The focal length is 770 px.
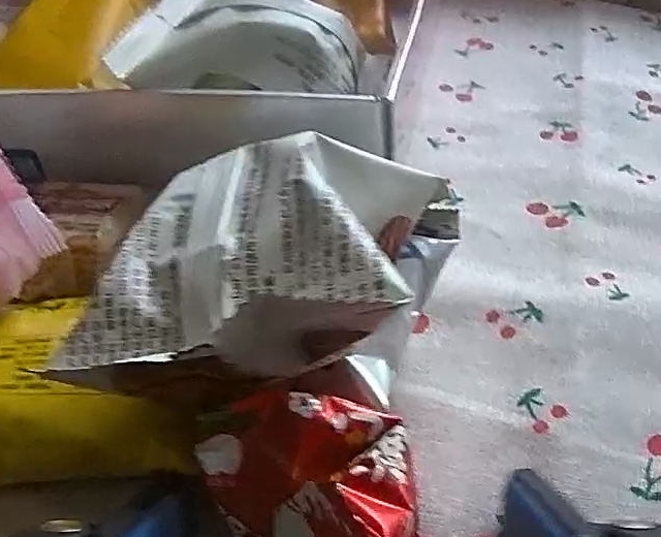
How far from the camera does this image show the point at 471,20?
325 mm

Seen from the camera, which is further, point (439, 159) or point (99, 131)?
point (439, 159)

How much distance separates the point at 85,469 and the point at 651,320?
0.483ft

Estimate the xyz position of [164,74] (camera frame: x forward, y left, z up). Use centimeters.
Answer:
(20.7, 4.6, 5.4)

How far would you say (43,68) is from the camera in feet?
0.81

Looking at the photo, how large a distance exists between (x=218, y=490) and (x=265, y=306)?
0.142ft

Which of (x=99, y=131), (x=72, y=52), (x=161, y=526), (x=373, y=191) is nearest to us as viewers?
(x=161, y=526)

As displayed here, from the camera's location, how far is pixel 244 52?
212mm

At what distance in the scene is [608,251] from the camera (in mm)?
215

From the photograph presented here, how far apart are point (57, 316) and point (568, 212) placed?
0.15m

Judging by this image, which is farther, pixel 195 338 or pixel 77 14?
pixel 77 14

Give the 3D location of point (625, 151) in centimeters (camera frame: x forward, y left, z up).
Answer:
(25.1, -10.2, 4.1)

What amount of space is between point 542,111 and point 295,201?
0.16m

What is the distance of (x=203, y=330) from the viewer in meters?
0.12

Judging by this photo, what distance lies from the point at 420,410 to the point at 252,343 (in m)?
0.07

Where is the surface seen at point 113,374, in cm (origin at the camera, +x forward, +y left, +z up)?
(13.5, 4.0, -1.9)

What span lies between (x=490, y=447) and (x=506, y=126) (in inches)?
5.24

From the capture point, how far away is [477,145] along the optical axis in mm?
257

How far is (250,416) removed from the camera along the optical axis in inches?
5.41

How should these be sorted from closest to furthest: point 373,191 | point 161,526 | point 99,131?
point 161,526 < point 373,191 < point 99,131

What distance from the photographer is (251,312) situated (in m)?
0.12

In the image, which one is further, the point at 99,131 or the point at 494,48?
the point at 494,48

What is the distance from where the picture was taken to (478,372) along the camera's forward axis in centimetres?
18.6
